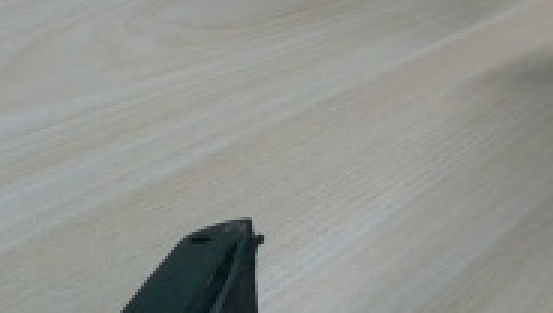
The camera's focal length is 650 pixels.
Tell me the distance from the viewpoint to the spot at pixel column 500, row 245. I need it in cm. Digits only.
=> 20.2
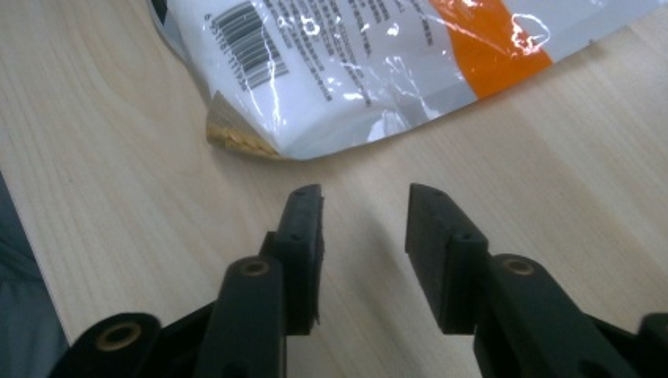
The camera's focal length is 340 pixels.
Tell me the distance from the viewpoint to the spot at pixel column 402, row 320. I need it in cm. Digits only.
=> 11.7
